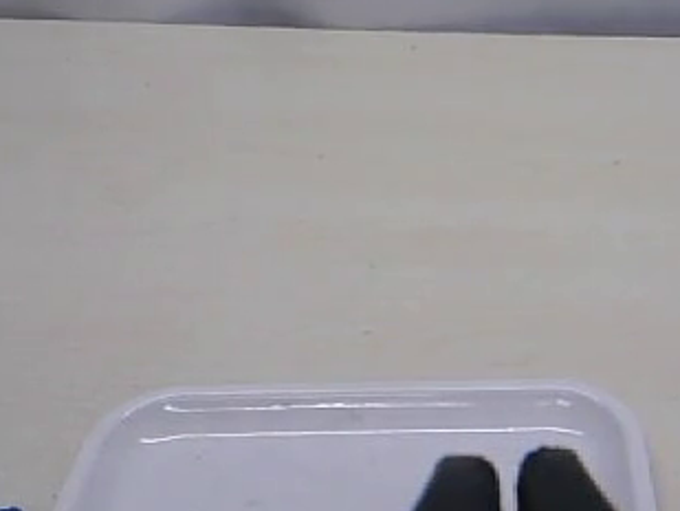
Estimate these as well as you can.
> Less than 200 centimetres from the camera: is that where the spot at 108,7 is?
yep
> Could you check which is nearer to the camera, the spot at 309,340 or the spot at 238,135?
the spot at 309,340
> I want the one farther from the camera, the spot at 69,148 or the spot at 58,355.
the spot at 69,148
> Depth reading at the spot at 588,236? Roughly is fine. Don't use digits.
forty-nine centimetres
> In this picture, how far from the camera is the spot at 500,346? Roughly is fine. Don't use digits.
forty-three centimetres
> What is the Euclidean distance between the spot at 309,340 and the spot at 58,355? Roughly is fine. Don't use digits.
ten centimetres
